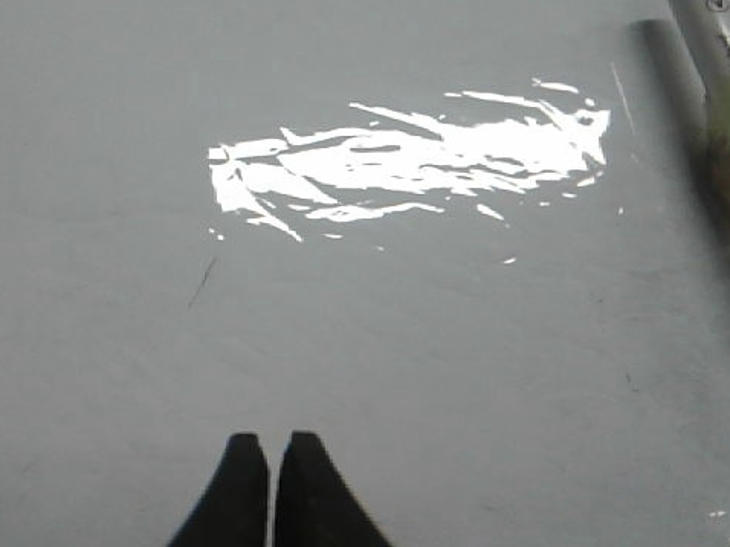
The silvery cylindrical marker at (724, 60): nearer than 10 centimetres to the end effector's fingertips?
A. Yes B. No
B. No
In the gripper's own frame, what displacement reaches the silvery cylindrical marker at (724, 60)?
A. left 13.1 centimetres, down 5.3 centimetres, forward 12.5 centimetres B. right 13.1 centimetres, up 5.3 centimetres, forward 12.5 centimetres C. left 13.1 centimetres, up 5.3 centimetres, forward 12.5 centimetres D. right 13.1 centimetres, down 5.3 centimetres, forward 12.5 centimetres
B. right 13.1 centimetres, up 5.3 centimetres, forward 12.5 centimetres
